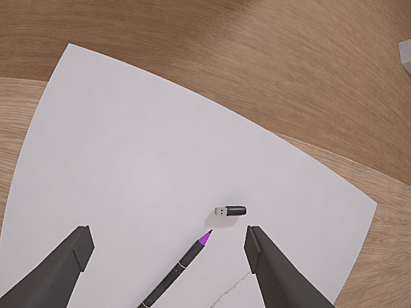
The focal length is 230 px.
How far is the plug from me, looking through this camera, in cm?
23.8 centimeters
What's the horizontal offset of the plug from the tool tip in this view, in cm?
right: 6.0 centimeters
What forward advance puts the fingertips level with the pen, in cm?
6.7 centimeters
